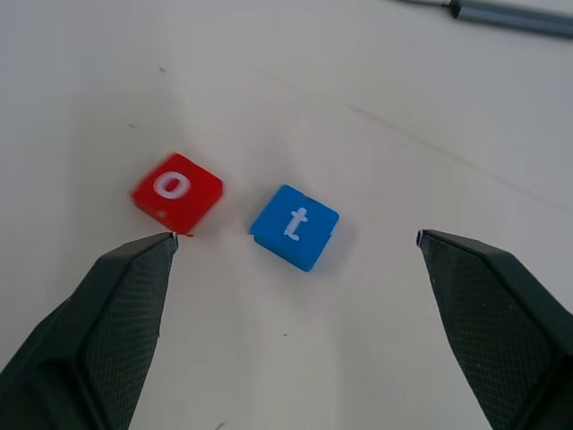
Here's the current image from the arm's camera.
| measured depth of the point at x=263, y=150 | 0.20 metres. |
| closer to camera (the point at x=255, y=176 vs the point at x=141, y=276) | The point at x=141, y=276. |
| nearer to lens (the point at x=102, y=298 / the point at x=321, y=279) | The point at x=102, y=298. |
